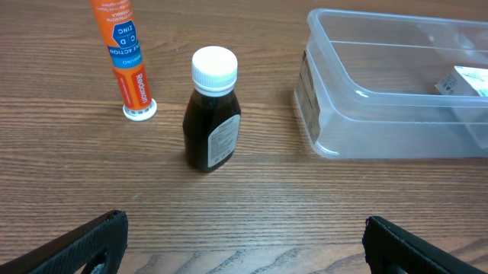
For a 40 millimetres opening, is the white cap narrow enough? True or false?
true
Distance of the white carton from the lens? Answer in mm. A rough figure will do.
295
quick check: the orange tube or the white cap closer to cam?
white cap
